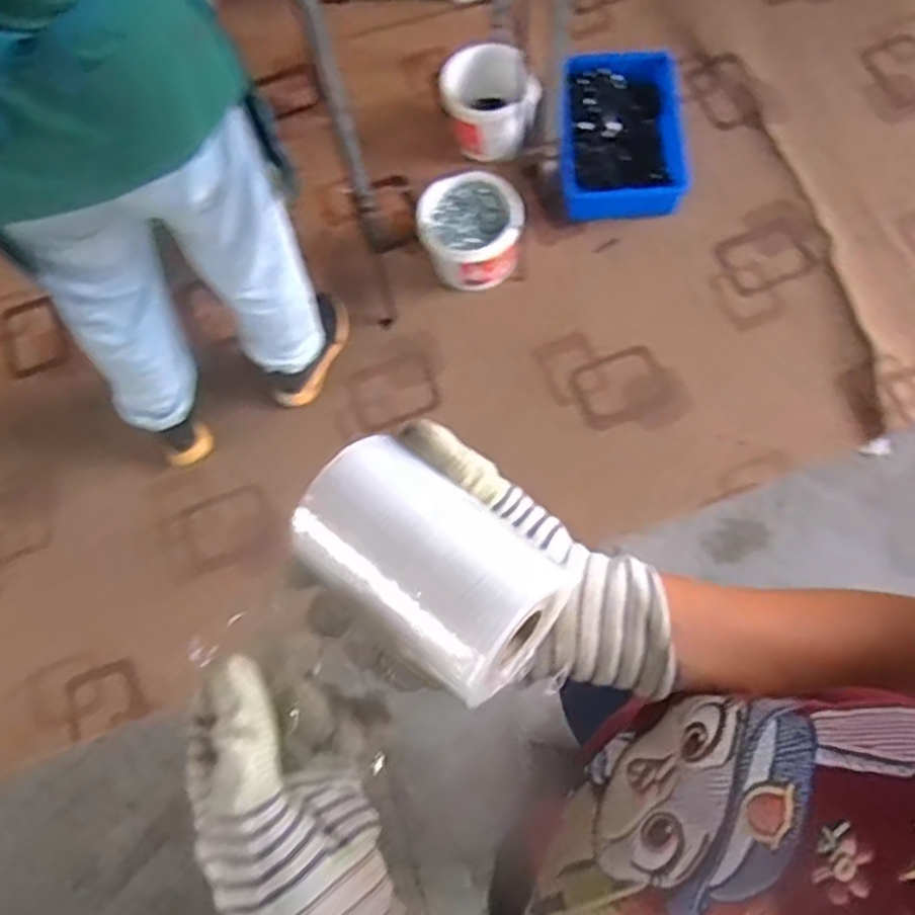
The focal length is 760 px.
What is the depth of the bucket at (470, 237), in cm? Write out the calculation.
Opposite edges: (471, 170), (471, 291)
True span ≈ 25.4 cm
Span in the image = 291 − 170 = 121 px
Depth = focal length × true span / span in the image = 760 × 25.4 / 121 = 159.5 cm
